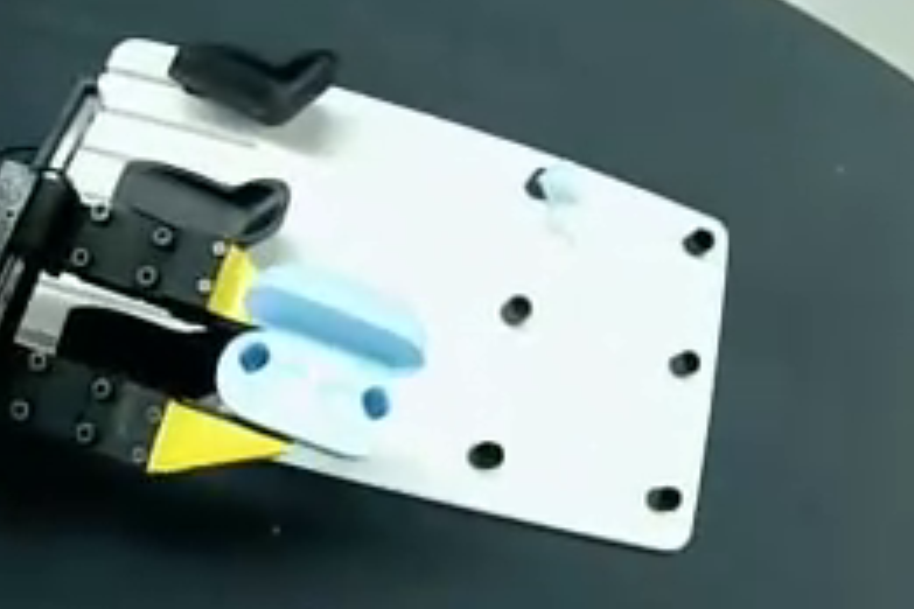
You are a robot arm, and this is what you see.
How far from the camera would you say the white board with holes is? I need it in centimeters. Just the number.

30.8

